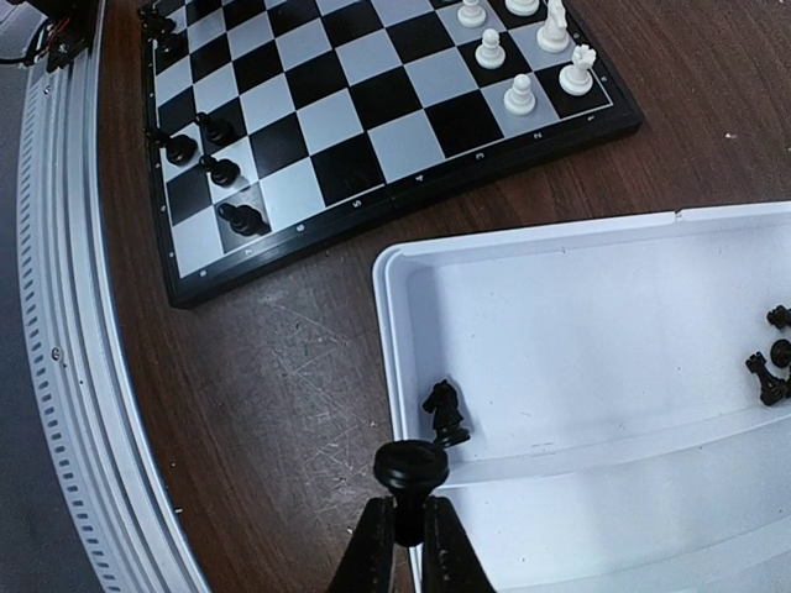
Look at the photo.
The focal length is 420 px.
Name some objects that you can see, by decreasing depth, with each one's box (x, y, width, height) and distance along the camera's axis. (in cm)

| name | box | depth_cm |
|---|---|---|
| chess board | [143, 0, 498, 306] | 21.1 |
| white chess piece | [475, 28, 30, 41] | 19.1 |
| white chess piece | [504, 74, 32, 42] | 18.5 |
| white chess piece | [536, 0, 34, 53] | 18.3 |
| white chess piece | [560, 44, 37, 52] | 18.1 |
| white plastic tray | [373, 203, 418, 390] | 18.1 |

